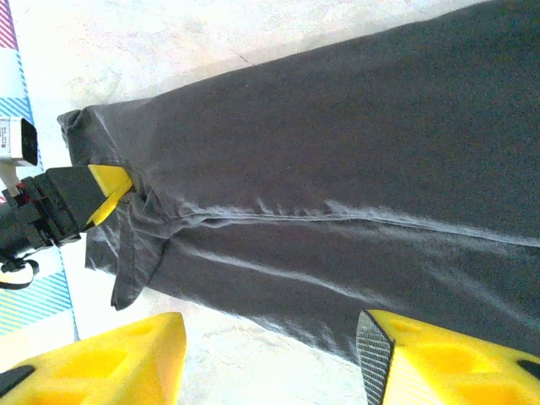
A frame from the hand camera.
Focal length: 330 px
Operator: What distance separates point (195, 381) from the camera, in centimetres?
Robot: The depth is 40.2 cm.
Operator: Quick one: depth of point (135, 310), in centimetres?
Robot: 47.0 cm or so.
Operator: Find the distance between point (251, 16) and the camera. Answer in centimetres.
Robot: The camera is 24.1 cm from point (251, 16).
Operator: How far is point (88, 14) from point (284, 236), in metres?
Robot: Straight line: 0.359 m.
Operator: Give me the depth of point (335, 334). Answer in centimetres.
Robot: Approximately 24.7 cm.
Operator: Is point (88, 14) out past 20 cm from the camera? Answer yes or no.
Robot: Yes.
